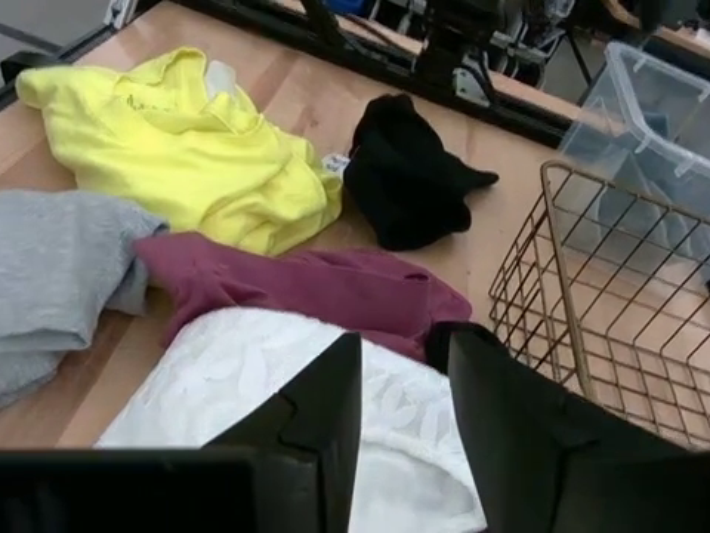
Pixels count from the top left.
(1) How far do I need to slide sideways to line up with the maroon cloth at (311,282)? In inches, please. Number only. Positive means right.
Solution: -1.6
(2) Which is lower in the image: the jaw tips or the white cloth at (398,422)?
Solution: the white cloth at (398,422)
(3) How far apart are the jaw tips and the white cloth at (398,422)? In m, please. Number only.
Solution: 0.143
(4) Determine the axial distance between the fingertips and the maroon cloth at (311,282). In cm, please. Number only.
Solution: 18.6
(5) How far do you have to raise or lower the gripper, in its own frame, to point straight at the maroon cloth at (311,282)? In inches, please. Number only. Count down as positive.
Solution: 2.3
